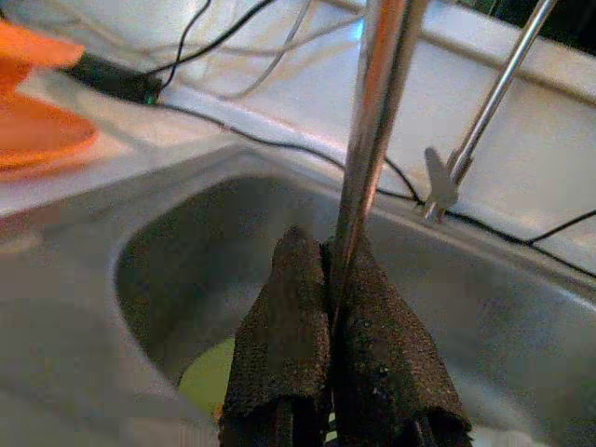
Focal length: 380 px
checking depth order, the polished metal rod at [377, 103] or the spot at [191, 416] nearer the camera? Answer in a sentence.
Depth-wise, of the polished metal rod at [377, 103] and the spot at [191, 416], the nearer is the polished metal rod at [377, 103].
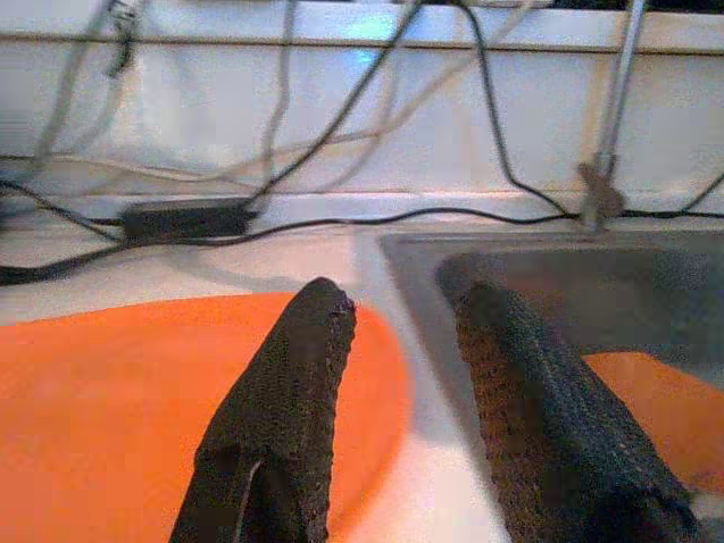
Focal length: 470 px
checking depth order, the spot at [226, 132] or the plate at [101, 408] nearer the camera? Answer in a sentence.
Depth-wise, of the spot at [226, 132] and the plate at [101, 408], the nearer is the plate at [101, 408].
